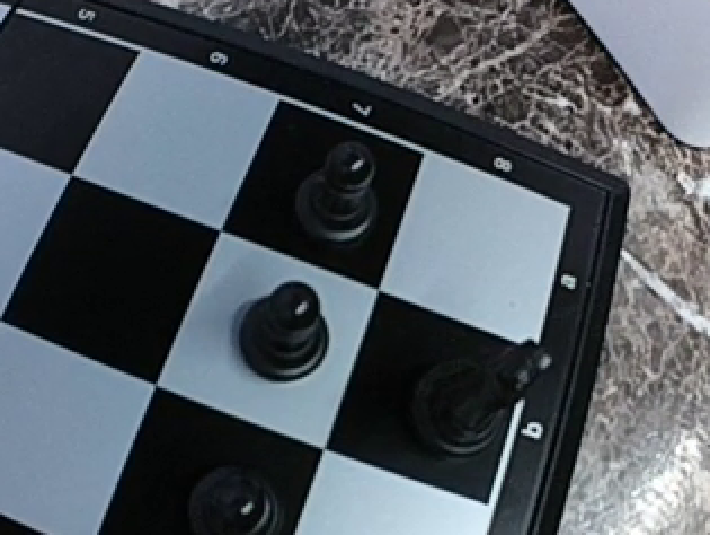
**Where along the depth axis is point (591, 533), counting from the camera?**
roughly 15.2cm

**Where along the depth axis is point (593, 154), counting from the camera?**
roughly 18.5cm

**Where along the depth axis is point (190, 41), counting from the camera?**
roughly 15.7cm

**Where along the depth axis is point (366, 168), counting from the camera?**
roughly 12.8cm

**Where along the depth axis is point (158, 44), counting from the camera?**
roughly 15.6cm

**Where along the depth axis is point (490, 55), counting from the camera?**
roughly 19.0cm

